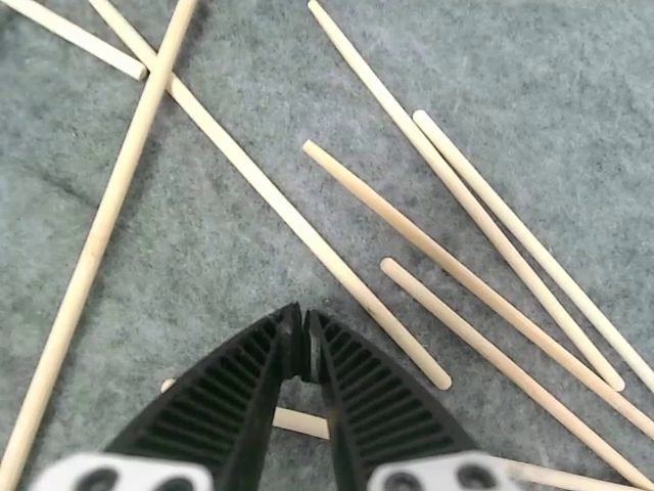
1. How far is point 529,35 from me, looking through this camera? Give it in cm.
20.7 cm
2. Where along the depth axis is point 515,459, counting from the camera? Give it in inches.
6.5 in
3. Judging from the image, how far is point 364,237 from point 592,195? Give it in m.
0.104 m
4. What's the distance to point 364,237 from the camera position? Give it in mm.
168 mm
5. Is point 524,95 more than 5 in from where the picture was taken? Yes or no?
Yes
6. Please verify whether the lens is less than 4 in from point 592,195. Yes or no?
No
